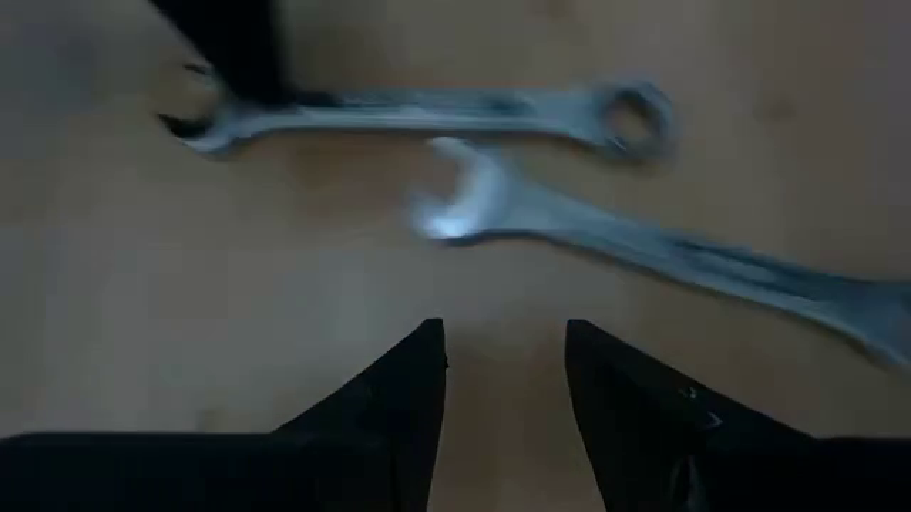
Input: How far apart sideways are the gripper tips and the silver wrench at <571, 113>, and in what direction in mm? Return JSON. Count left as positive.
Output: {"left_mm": -22}
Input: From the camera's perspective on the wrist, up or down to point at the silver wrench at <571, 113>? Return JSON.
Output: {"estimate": "up"}
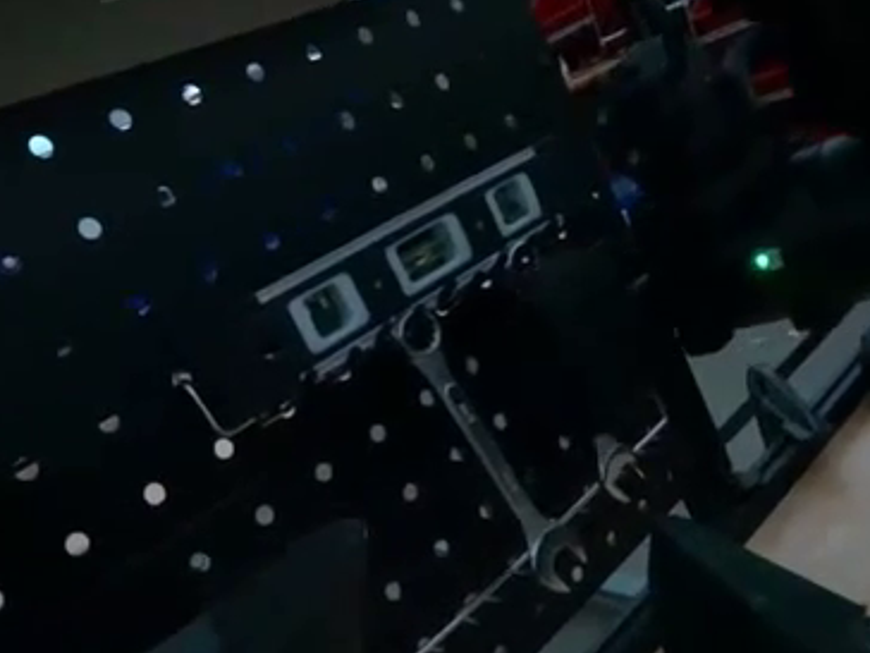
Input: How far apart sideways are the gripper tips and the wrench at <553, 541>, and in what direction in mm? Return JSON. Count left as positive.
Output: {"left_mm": -43}
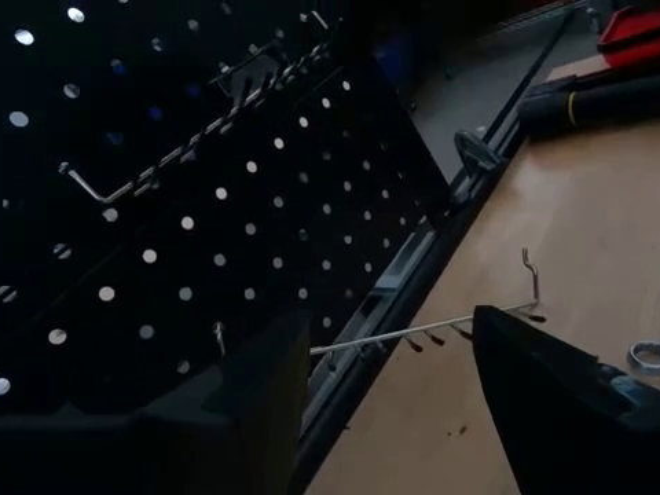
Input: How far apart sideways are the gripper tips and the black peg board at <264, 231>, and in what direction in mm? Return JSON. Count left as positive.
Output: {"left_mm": 79}
